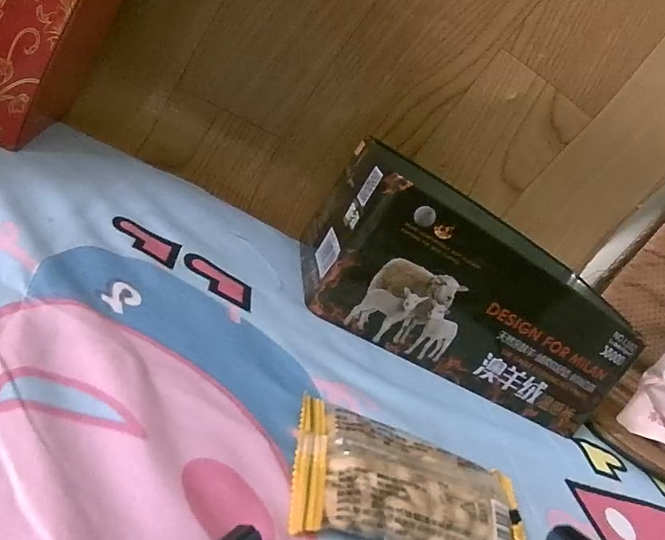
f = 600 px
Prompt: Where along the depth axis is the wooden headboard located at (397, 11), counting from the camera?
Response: 37.1 cm.

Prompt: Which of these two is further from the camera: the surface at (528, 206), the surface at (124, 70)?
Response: The surface at (528, 206).

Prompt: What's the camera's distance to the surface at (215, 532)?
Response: 14.9 cm.

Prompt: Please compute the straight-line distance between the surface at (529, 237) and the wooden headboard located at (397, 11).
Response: 20.8 cm.

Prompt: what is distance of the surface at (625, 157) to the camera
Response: 41.4 cm.

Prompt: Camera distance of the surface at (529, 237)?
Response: 46.0 cm.

